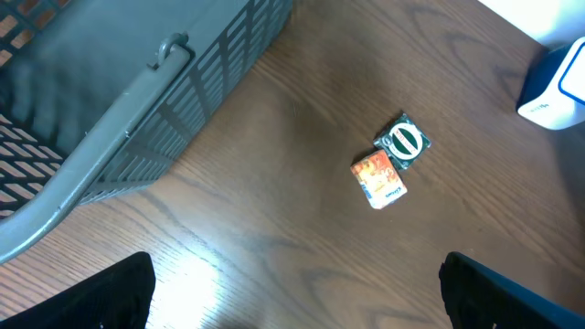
the basket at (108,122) L/R of the fingertips	Left.
fingers to the basket forward along the approach axis	3.4 inches.
gripper-frame up/down to the basket	0.8 inches up.
